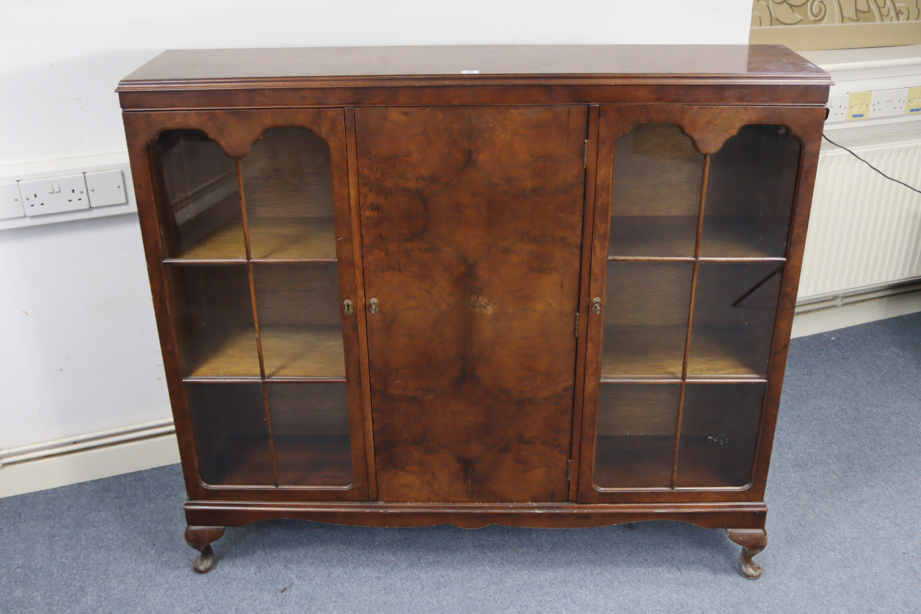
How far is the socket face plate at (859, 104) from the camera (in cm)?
219.1
